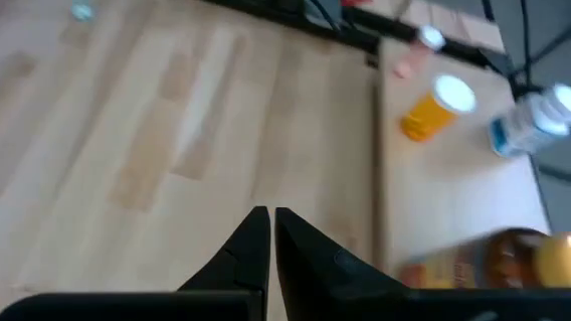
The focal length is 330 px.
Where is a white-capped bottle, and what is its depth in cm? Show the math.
Position in the image: (525, 130)
Edges: (522, 98), (545, 145)
Span in the image = sqrt((545 - 522)^2 + (145 - 98)^2) = 52 px
Physical span: about 5.7 cm
Distance from the camera = focal length * physical span / span in the image = 330 * 5.7 / 52 = 36.2 cm
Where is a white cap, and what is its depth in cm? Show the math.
Position in the image: (428, 35)
Edges: (419, 29), (443, 45)
Span in the image = sqrt((443 - 419)^2 + (45 - 29)^2) = 29 px
Physical span: about 3.2 cm
Distance from the camera = focal length * physical span / span in the image = 330 * 3.2 / 29 = 36.4 cm
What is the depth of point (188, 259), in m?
0.310
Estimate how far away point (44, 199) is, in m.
0.308
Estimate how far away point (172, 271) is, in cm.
30.3
